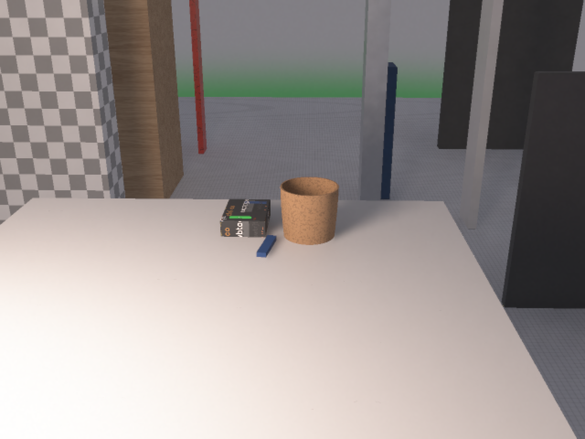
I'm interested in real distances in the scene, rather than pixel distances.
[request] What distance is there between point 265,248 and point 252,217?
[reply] 8.5 cm
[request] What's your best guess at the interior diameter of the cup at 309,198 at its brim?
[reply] 9.2 cm
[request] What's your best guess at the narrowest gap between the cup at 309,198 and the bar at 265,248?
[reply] 1.5 cm
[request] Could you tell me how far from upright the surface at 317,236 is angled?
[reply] 5°
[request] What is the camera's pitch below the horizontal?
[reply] 22°
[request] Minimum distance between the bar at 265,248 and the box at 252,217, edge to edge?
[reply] 0.7 cm
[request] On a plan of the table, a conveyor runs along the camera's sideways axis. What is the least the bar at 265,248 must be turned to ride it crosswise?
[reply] 13°
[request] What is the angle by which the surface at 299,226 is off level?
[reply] 86°
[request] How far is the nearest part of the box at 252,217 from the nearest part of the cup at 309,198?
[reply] 2.8 cm
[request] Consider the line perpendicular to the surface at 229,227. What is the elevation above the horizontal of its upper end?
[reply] 0°
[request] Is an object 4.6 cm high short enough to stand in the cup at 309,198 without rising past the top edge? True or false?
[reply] true
